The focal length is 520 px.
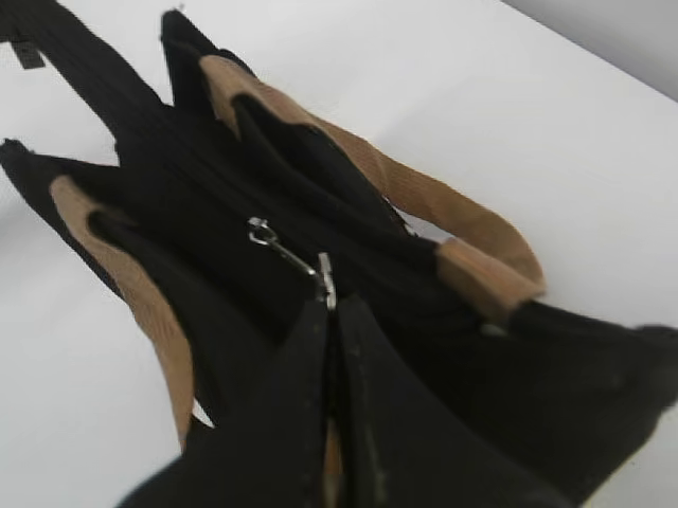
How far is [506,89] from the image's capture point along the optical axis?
36.2cm

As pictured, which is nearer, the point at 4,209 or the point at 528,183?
the point at 528,183

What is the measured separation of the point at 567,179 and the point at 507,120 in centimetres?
6.0

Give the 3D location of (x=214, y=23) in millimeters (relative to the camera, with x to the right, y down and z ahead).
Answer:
(-119, -198, 490)

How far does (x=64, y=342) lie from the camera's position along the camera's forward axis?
365 mm

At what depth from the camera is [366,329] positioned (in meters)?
0.102

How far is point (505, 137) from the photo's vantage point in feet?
1.133

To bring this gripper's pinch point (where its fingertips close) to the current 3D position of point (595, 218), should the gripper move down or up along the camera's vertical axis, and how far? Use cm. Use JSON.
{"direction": "up", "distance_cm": 3.5}

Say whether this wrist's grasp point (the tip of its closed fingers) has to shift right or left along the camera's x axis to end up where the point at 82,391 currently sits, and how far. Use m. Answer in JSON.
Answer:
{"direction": "left", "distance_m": 0.168}

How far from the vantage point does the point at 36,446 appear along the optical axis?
1.089 ft

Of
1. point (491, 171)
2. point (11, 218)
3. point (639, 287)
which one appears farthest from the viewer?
point (11, 218)

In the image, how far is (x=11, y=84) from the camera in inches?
20.59

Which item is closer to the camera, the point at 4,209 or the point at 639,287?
the point at 639,287

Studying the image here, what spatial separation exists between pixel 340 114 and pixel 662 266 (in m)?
0.237

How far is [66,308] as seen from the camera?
37.9cm

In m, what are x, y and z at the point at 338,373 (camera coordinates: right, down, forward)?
(-0.001, 0.028, 0.106)

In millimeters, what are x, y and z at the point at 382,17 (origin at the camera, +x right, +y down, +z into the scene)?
(34, -180, 432)

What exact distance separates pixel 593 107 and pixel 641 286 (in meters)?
0.123

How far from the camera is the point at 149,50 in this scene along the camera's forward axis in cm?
47.7

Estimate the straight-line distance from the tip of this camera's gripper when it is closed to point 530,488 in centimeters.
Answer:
6.8

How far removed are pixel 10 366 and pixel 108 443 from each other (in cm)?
10.9

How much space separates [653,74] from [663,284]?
152 millimetres

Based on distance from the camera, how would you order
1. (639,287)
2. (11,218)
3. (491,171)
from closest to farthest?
(639,287) < (491,171) < (11,218)

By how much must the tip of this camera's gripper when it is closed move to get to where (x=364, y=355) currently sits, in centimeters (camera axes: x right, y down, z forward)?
(0.5, -0.4, -2.9)

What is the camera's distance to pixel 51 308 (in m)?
0.383

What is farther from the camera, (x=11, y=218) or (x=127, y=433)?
(x=11, y=218)

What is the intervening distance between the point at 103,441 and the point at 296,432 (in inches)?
11.97
